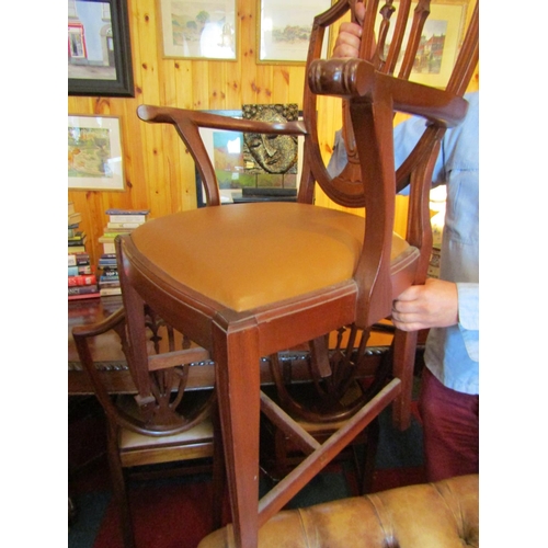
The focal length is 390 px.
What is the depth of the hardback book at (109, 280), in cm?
167.1
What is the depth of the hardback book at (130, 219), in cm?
176.7
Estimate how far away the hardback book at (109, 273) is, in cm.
167.5
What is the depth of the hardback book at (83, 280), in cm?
164.2
